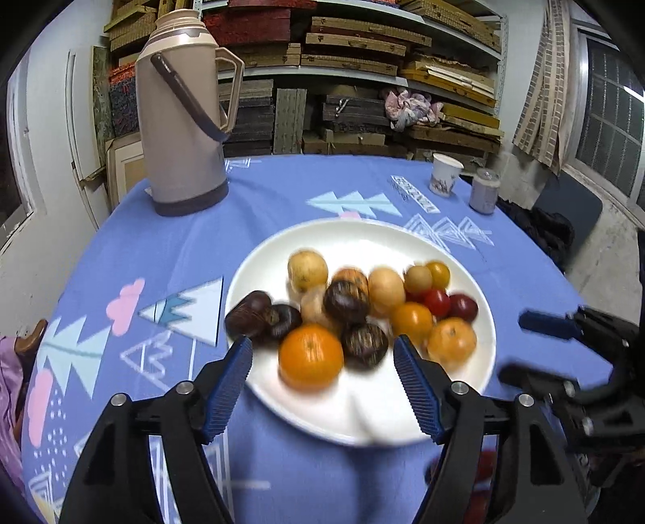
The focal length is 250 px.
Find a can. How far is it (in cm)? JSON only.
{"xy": [487, 182], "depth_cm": 41.1}
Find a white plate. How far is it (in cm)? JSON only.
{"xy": [366, 410], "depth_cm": 16.8}
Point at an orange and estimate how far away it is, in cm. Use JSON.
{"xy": [310, 355], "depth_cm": 16.0}
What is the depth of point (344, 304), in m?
0.185
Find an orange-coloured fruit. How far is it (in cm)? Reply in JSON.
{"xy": [410, 319], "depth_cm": 19.5}
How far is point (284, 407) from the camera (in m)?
0.145
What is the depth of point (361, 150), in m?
1.276
